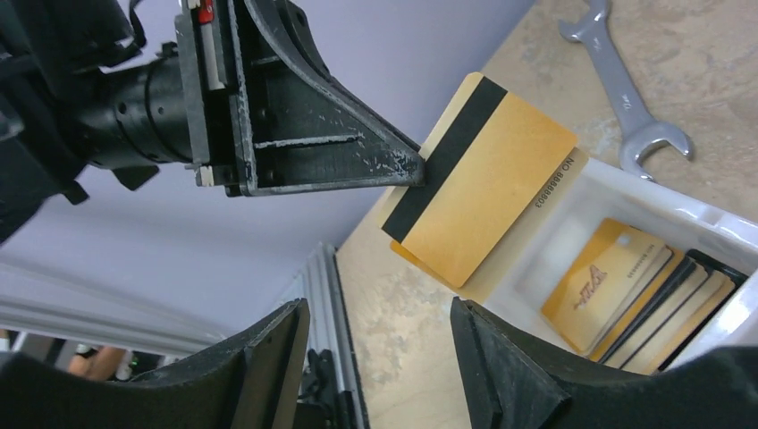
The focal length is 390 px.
the gold VIP card at x=595, y=288 tip-to-tip length - 8.7 cm
the gold VIP card at x=595, y=288 z-depth - 26.1 cm
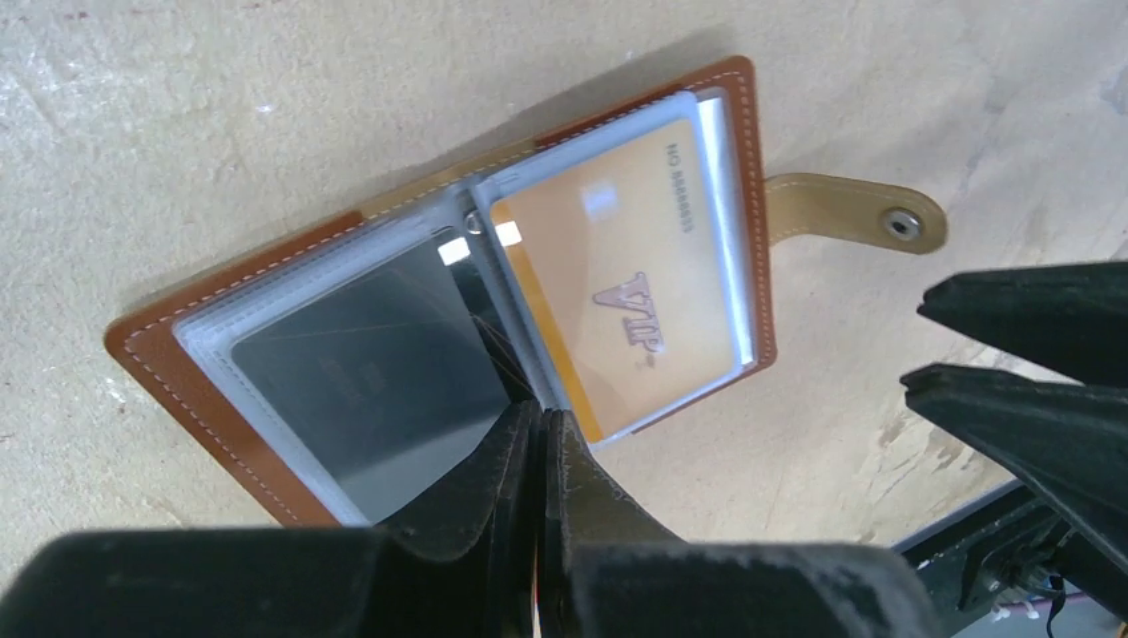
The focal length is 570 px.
the card holder at x=550, y=278 z-depth - 14.2 cm
